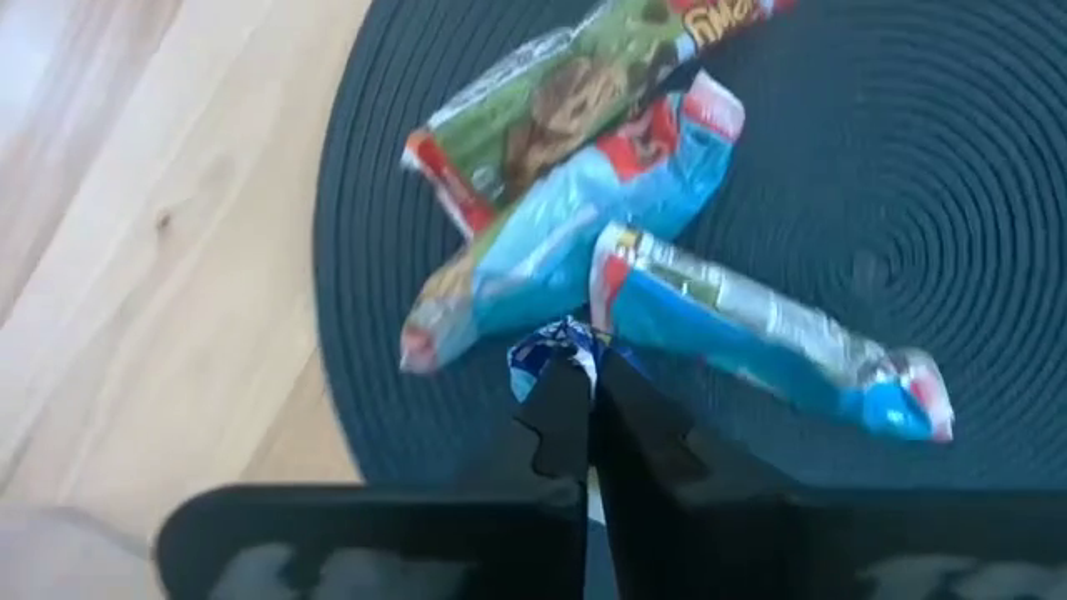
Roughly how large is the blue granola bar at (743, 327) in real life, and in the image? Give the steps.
Actual size ≈ 12.1 cm
Edge pixels: (591, 273), (949, 400)
Size in the image = √((949 - 591)² + (400 - 273)²) = 380 px
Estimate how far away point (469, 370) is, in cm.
18.3
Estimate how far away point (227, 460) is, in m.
0.185
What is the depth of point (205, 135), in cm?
17.8
